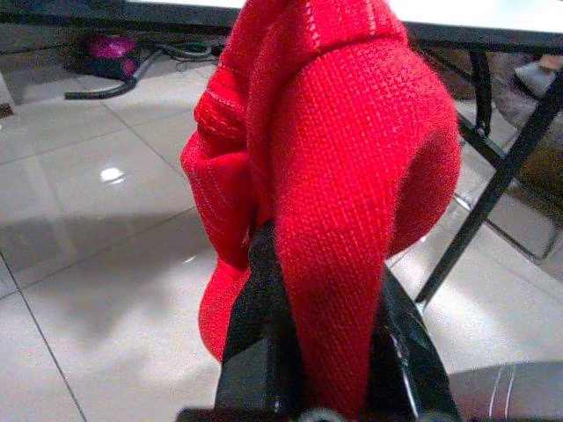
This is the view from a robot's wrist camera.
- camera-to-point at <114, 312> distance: 0.833m
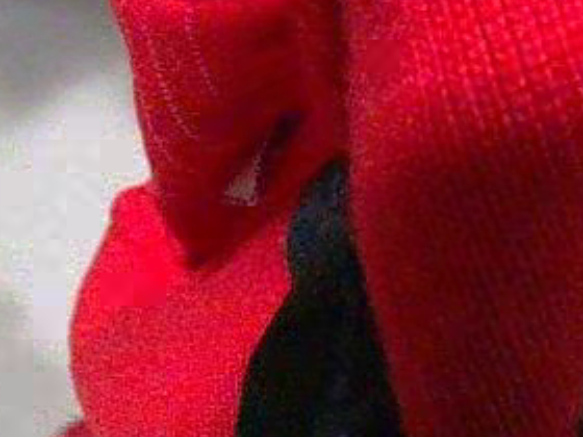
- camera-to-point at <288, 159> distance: 0.113m
